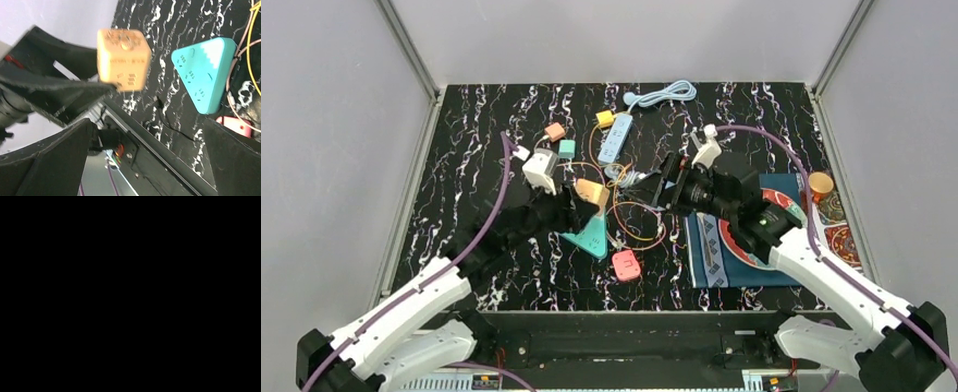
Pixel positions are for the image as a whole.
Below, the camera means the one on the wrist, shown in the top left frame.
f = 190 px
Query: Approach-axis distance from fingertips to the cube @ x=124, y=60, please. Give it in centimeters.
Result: Still 8.1 cm.
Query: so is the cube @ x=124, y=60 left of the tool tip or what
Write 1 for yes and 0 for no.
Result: 1
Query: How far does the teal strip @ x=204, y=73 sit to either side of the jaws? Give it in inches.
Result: 3.9 in right to line up with the teal strip @ x=204, y=73.
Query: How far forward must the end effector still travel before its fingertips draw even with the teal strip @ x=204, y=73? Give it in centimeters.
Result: Roughly 17.0 cm.
